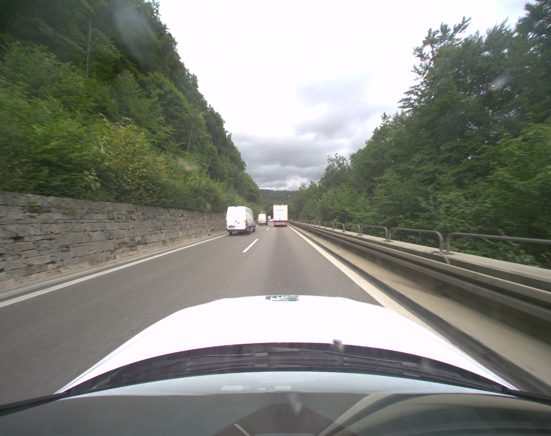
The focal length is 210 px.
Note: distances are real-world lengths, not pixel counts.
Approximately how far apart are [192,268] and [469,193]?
1552 centimetres

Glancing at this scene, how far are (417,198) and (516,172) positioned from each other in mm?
5906

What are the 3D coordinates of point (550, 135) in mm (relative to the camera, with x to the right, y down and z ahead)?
(8402, -2489, 6392)

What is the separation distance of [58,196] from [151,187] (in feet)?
16.3

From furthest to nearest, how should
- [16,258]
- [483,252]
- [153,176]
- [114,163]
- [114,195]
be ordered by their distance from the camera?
[153,176], [114,195], [114,163], [483,252], [16,258]

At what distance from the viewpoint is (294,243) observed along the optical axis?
12.3 metres

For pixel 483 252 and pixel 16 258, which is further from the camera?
pixel 483 252

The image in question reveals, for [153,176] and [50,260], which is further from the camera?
[153,176]

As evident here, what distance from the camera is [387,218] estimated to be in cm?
1512

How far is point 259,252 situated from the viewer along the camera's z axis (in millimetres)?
9267

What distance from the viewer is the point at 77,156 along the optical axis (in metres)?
6.85

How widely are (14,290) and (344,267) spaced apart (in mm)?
8053

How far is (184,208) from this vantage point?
15.1 metres

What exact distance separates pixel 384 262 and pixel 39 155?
34.9 feet

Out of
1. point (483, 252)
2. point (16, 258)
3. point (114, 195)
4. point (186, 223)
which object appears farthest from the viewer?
point (186, 223)

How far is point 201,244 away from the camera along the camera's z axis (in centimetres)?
1233

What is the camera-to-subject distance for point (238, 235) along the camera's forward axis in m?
19.0

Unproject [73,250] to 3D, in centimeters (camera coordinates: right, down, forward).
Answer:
(-641, 104, 643)

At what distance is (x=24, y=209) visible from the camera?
5.49 meters

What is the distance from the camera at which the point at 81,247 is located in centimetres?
672

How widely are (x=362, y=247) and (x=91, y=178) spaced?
9.92m

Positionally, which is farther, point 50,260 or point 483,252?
point 483,252

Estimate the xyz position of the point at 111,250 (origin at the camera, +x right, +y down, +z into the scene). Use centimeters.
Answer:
(-636, 125, 781)
